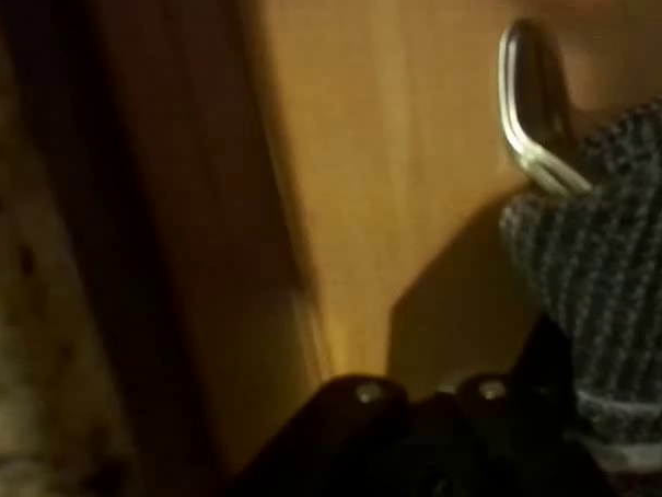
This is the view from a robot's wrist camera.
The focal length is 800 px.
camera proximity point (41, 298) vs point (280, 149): Point (41, 298).
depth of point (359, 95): 14.5 centimetres.
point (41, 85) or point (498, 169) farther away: Point (498, 169).
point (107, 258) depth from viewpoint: 13.3 centimetres.
